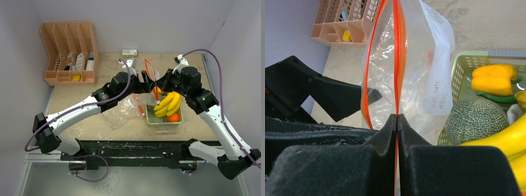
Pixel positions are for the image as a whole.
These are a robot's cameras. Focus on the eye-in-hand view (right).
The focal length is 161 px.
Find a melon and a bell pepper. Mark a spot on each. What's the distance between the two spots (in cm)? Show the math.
Melon: at (475, 118), depth ≈ 28.1 cm
Bell pepper: at (493, 79), depth ≈ 32.3 cm
Gap across the image ≈ 9.4 cm
Depth gap = 32.3 − 28.1 = 4.2 cm
Total distance = √(gap across the image² + depth gap²) = √(9.4² + 4.2²) = 10.3 cm
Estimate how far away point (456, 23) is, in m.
0.46
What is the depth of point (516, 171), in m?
0.22
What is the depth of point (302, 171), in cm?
3.1
